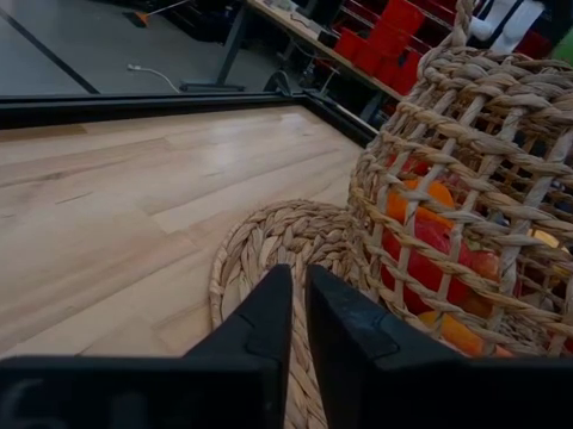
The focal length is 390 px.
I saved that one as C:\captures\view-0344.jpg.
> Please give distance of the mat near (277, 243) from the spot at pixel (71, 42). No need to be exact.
3182 millimeters
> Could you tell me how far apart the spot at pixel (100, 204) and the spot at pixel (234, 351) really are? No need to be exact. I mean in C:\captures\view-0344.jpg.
270 millimeters
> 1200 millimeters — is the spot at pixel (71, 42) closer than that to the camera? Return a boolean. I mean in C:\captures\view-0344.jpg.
False
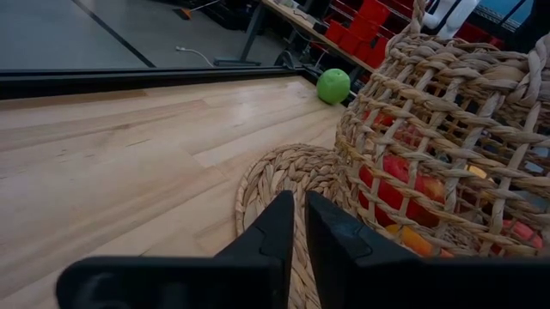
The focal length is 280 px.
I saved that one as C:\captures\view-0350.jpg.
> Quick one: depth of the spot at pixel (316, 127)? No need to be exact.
541 millimeters
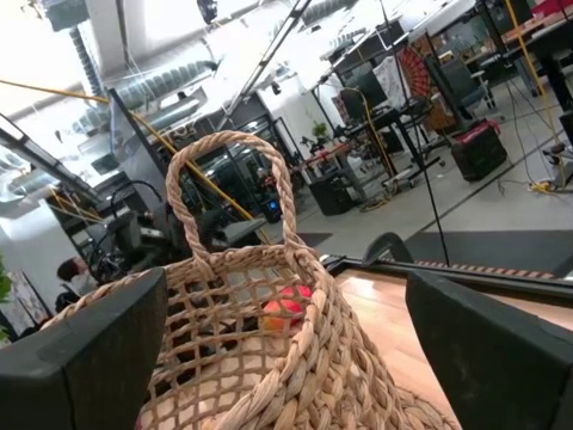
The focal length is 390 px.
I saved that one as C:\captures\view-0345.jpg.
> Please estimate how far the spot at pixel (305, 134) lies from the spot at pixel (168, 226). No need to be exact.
4964 millimeters
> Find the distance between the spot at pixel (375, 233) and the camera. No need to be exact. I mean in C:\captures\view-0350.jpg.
70 millimeters
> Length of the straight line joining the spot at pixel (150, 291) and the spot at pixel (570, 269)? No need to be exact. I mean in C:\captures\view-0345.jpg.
2298 millimeters
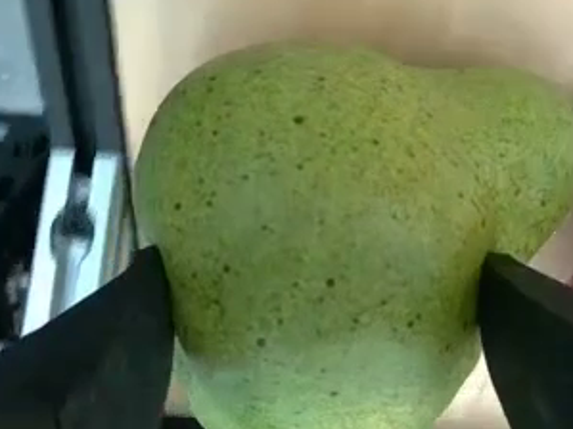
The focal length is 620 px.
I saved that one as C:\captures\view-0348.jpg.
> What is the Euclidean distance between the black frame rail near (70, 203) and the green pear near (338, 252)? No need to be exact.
89 millimeters
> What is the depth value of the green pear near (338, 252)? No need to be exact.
91 millimeters
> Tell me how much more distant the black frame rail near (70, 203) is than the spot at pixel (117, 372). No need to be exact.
80 millimeters
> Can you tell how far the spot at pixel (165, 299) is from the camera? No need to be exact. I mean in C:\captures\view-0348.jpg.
96 millimeters
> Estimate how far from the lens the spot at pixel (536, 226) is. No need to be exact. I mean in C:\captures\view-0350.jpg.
152 millimeters
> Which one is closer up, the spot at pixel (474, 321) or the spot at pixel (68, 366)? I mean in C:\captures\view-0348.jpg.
The spot at pixel (68, 366)
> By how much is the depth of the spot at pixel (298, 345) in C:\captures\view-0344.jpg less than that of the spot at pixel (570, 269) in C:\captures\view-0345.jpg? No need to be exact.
1647 millimeters
